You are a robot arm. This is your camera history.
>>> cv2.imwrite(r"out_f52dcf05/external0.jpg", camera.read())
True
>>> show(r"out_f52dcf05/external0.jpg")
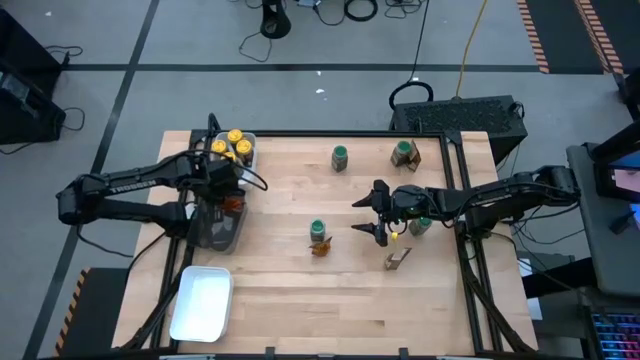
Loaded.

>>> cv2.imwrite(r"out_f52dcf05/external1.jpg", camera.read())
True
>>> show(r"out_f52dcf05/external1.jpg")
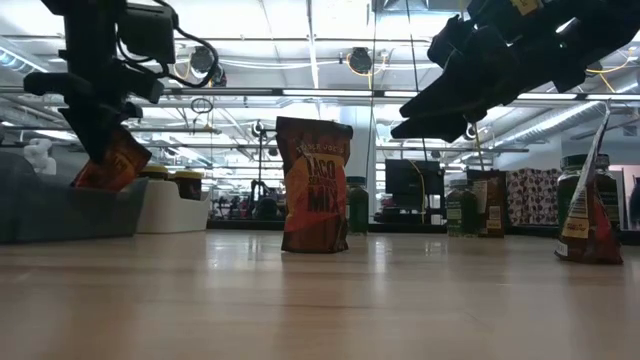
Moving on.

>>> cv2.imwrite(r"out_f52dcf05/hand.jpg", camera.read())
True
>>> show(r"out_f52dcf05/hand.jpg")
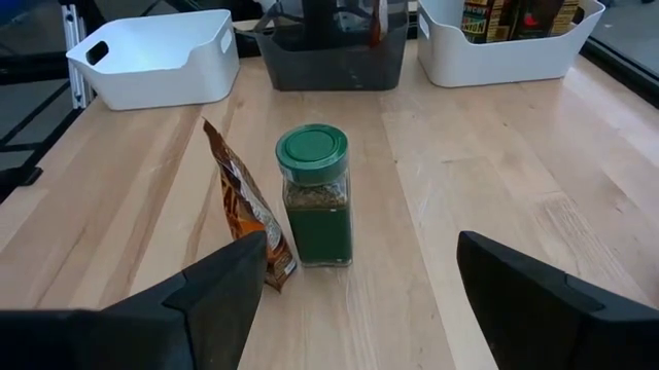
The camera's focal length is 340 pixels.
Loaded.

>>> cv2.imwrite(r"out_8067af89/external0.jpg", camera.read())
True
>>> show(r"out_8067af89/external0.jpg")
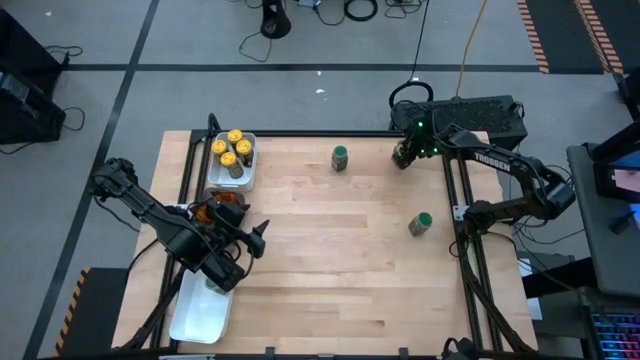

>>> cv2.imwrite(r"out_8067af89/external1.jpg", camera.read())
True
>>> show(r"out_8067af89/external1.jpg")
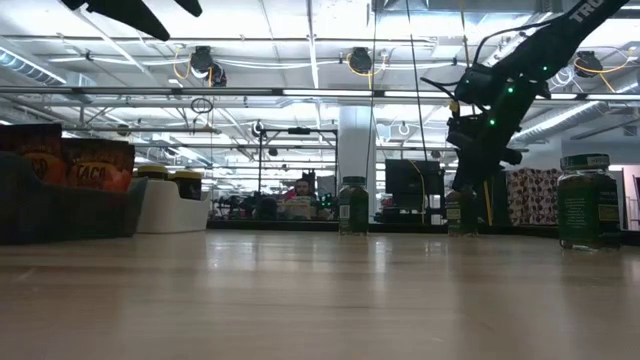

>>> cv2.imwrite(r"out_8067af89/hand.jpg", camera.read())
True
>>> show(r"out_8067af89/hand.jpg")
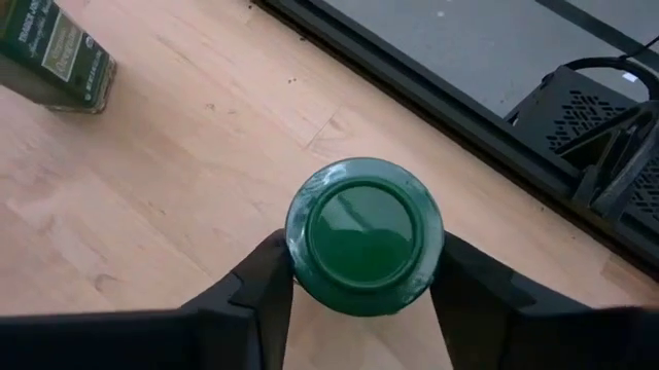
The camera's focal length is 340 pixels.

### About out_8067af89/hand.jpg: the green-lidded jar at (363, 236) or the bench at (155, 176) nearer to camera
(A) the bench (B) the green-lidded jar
B

